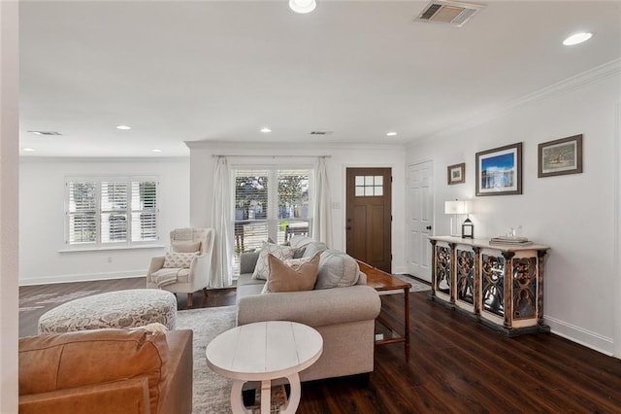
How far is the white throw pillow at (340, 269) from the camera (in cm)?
232.2
